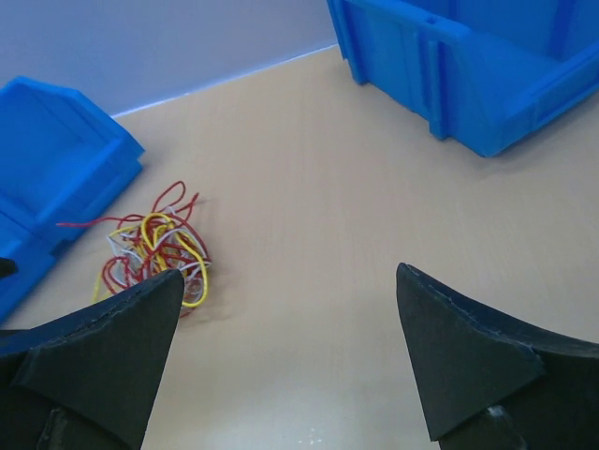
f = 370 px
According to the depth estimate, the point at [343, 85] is 43.5 cm from the camera.
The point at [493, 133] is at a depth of 27.2 cm.
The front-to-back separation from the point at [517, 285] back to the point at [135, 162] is 21.1 cm.
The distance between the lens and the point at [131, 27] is 49.3 cm.
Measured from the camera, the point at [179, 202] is 41.0 cm away.
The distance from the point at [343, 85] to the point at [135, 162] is 27.1 cm.
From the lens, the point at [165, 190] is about 42.8 cm away.
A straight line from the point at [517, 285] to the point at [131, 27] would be 54.4 cm long.
